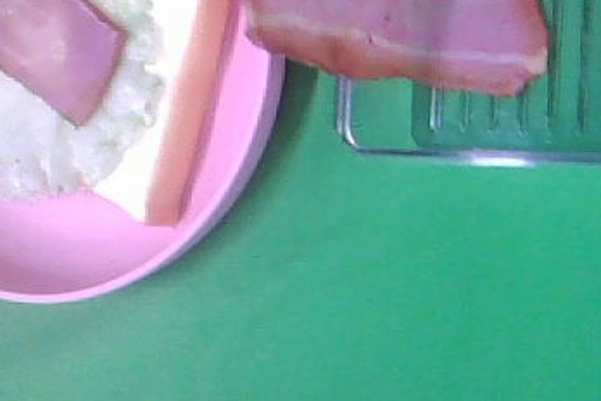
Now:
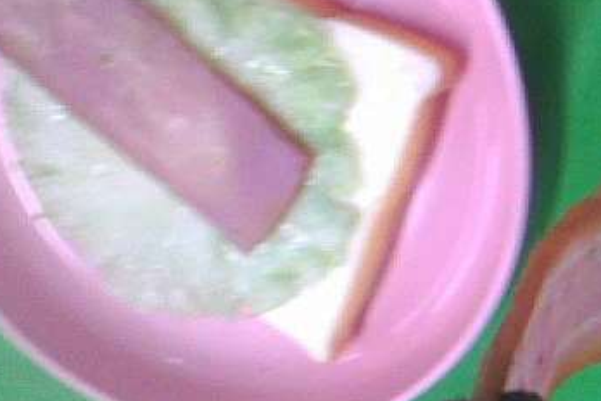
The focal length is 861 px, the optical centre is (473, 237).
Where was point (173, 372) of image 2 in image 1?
[33, 264]
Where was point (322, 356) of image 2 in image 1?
[143, 217]
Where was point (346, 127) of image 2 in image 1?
[151, 12]
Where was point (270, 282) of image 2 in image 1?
[97, 151]
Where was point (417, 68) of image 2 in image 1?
out of view
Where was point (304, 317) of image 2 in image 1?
[126, 180]
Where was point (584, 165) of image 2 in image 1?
hidden
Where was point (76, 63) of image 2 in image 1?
out of view
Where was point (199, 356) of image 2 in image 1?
[56, 251]
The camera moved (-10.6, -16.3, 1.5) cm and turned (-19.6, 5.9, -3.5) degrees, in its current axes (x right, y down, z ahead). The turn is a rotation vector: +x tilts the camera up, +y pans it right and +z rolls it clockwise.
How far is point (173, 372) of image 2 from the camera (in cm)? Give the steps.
Same point in image 1: (33, 264)
Lens distortion: small
Without the rotation = (33, 264) rotated by (19.6, -5.9, 3.5) degrees = (-107, -82)
Disparity in y = -82 - 372 = -454 px
Pixels from centre = -82 - 237 = -319 px
Depth = (focal length * move down - pixels from centre * move ahead) / disparity = (861 * (-16.3) - (-319) * 1.5) / (-454) = (-14034.3 - (-478.5)) / (-454) = -13555.8 / (-454) = 29.9 cm
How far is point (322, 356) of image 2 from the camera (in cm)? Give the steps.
Same point in image 1: (143, 217)
Lens distortion: small
Without the rotation = (143, 217) rotated by (19.6, -5.9, 3.5) degrees = (17, -128)
Disparity in y = -128 - 356 = -484 px
Pixels from centre = -128 - 237 = -365 px
Depth = (focal length * move down - pixels from centre * move ahead) / disparity = (861 * (-16.3) - (-365) * 1.5) / (-484) = (-14034.3 - (-547.5)) / (-484) = -13486.8 / (-484) = 27.9 cm
